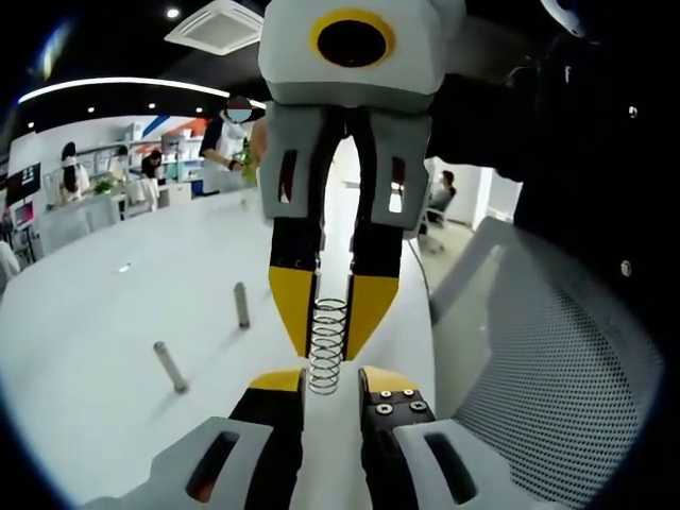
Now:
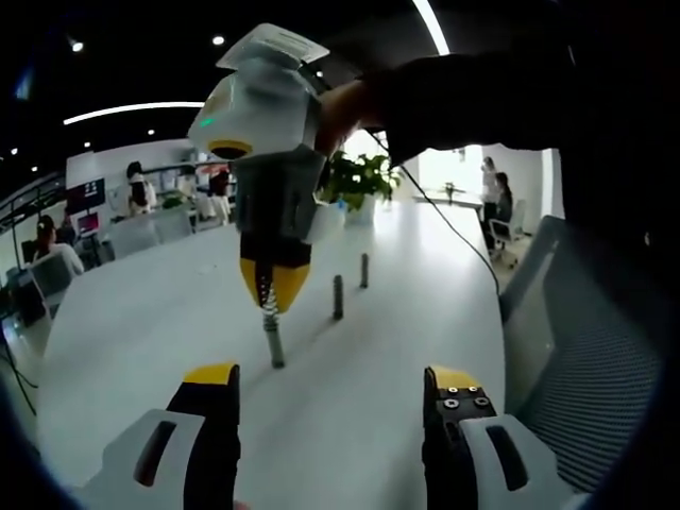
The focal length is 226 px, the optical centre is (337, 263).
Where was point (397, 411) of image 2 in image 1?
[310, 446]
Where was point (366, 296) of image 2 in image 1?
hidden
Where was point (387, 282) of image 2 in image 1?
hidden
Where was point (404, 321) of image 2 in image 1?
hidden
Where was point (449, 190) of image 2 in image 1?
hidden
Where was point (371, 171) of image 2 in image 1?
hidden
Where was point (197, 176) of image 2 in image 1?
[130, 157]
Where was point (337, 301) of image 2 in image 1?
[241, 310]
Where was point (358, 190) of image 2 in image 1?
hidden
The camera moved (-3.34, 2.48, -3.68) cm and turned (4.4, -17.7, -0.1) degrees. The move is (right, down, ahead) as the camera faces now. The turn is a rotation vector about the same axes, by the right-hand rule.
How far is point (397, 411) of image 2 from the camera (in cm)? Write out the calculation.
Match in image 1: (310, 446)
Lens distortion: too large to triangulate
Depth by eye ≈ 15.6 cm
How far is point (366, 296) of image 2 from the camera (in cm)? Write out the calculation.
Match in image 1: hidden, so can't triangulate
Depth by eye ≈ 35.2 cm
